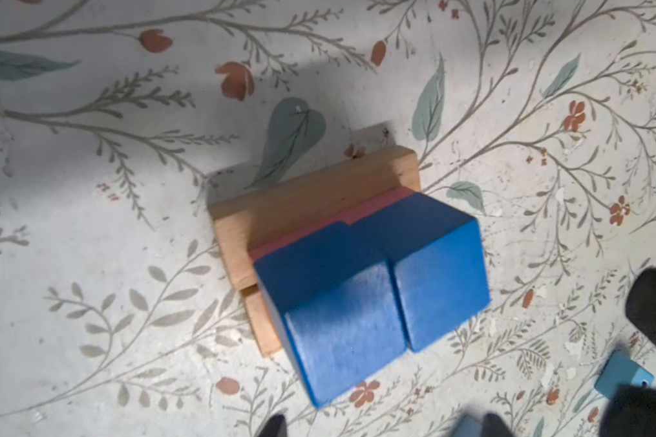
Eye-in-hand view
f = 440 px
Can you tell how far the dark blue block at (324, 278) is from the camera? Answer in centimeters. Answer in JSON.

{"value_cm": 10.9}

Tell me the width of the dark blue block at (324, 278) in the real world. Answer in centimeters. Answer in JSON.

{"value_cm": 3.0}

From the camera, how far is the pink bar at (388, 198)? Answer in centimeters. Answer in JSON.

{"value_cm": 15.3}

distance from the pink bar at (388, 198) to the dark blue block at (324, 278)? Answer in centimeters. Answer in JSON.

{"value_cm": 5.0}

